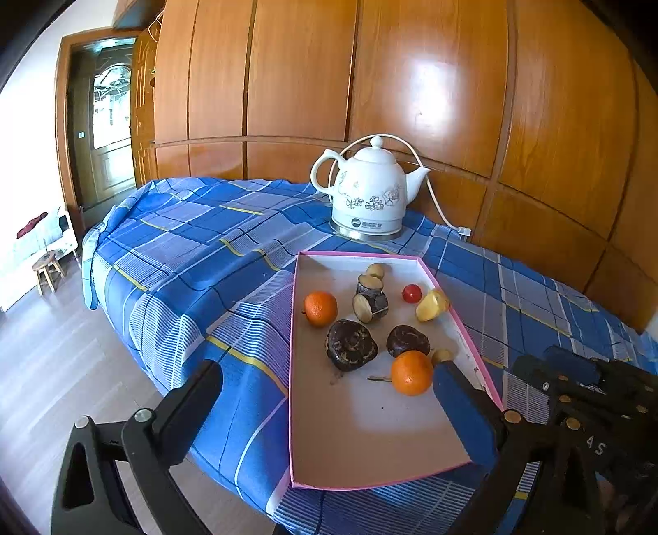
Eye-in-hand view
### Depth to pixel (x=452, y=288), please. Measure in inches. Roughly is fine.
The camera is 15 in from pixel (x=452, y=288).

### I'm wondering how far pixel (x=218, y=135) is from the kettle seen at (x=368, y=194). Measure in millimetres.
It's about 724 mm.

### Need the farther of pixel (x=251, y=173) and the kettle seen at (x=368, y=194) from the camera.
That would be pixel (x=251, y=173).

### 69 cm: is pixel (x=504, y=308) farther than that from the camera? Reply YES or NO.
NO

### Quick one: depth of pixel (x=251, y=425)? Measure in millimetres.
That's 173 mm.

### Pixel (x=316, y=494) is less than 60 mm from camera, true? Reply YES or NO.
NO

